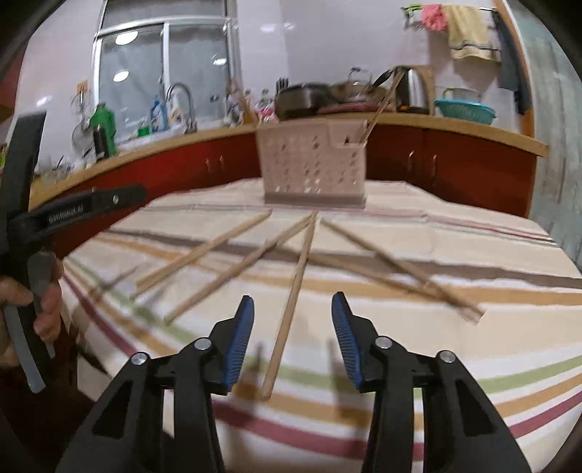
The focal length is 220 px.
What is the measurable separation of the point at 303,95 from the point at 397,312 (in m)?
1.198

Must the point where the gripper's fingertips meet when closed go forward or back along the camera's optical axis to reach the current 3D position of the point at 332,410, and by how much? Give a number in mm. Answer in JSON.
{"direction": "back", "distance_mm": 28}

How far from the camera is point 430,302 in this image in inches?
6.37

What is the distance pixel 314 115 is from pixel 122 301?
1197mm

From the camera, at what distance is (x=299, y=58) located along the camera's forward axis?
132.3 centimetres

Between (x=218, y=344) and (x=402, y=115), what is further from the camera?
(x=402, y=115)

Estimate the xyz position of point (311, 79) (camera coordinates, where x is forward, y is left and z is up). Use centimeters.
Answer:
(135.6, -14.5, 126.1)

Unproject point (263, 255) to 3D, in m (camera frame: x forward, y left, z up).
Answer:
(0.259, 0.034, -0.011)

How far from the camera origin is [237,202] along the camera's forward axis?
44.7cm

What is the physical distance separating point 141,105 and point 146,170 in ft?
2.961

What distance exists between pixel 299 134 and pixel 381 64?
120.8 cm

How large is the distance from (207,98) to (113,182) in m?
1.131

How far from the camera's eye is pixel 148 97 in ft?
3.460

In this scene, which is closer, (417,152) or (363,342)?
(363,342)

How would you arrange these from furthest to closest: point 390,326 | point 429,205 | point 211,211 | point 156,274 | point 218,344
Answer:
point 211,211 → point 429,205 → point 156,274 → point 390,326 → point 218,344

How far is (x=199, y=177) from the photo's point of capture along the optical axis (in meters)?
0.855

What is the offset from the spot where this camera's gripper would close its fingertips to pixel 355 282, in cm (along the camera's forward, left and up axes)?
(7.1, -5.7, 0.2)

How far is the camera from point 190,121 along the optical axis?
110.3 centimetres

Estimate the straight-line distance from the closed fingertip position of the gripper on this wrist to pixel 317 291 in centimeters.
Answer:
7.0

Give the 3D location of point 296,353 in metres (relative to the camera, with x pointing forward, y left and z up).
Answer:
(0.141, -0.003, -0.074)

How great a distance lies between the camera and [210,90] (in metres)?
1.323

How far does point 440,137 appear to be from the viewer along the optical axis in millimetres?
494

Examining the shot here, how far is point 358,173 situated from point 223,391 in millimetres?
331

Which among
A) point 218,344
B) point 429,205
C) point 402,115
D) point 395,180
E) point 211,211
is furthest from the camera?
point 395,180

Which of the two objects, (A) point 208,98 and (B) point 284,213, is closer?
(B) point 284,213

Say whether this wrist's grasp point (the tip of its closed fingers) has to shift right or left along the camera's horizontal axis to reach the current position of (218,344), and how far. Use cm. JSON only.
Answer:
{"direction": "left", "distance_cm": 3.1}

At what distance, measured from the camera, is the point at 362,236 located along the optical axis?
0.273 m
